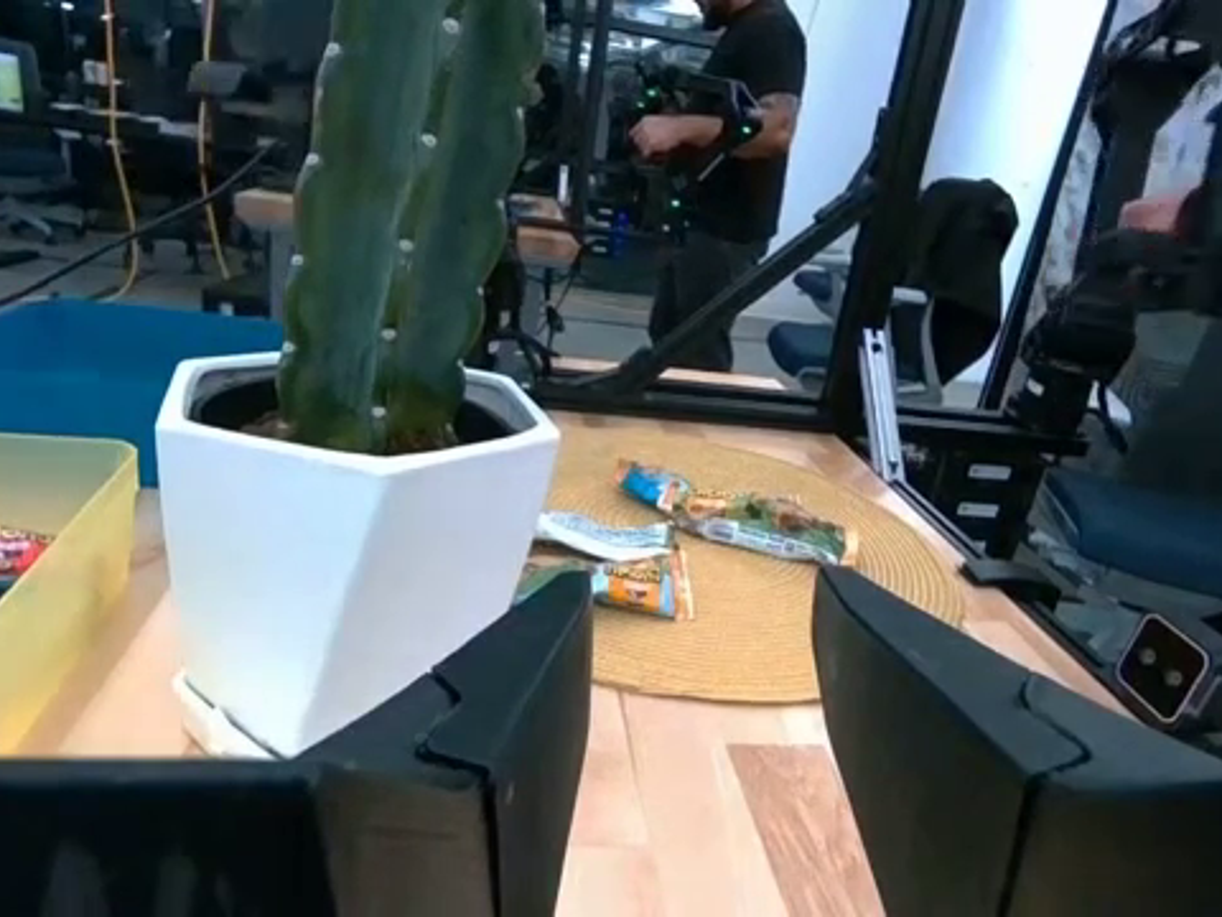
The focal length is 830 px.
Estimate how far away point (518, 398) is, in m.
0.320
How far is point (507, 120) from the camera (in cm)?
26.5
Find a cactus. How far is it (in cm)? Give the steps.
Position in the image: (411, 166)
Endpoints: (297, 198), (504, 239)
Size in the image = sqrt((504 - 297)**2 + (239 - 198)**2) = 211 px
Real size ~ 6.6 cm
Distance from the camera = focal length * real size / size in the image = 830 * 6.6 / 211 = 26.0 cm
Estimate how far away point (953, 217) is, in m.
2.557
